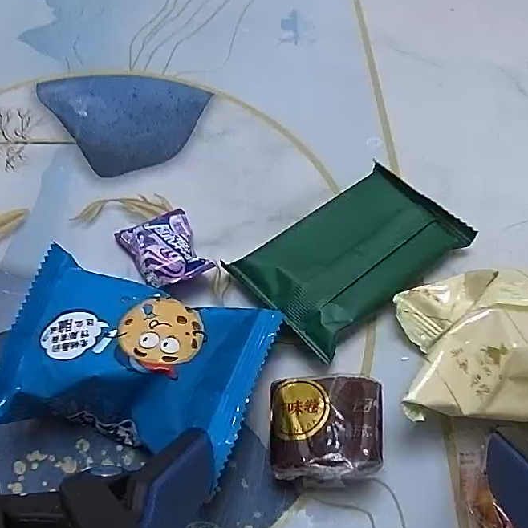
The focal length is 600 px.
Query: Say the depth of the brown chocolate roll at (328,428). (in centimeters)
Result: roughly 17.1cm
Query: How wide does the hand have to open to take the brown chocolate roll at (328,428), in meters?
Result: roughly 0.033m
